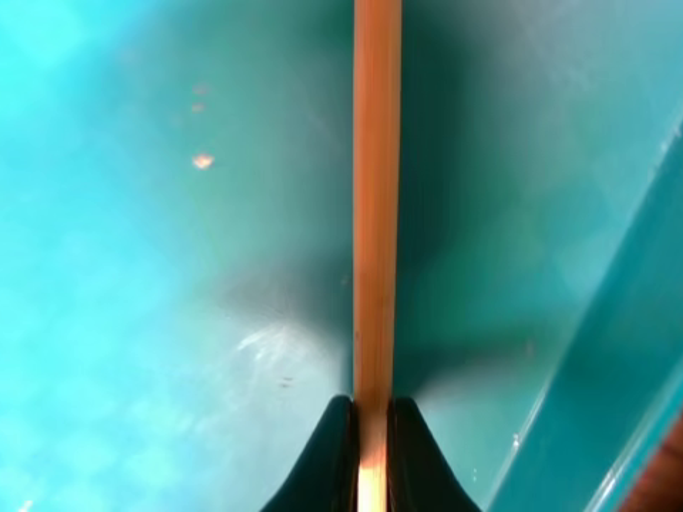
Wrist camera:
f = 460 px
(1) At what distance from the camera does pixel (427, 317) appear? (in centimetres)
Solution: About 9.5 cm from the camera.
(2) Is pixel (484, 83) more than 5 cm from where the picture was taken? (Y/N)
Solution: Y
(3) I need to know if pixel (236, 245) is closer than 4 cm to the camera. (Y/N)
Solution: N
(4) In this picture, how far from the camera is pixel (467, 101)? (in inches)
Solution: Around 3.1 in.
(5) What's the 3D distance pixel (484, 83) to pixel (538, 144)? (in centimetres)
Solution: 1.5 cm
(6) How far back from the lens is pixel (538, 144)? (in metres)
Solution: Approximately 0.080 m.
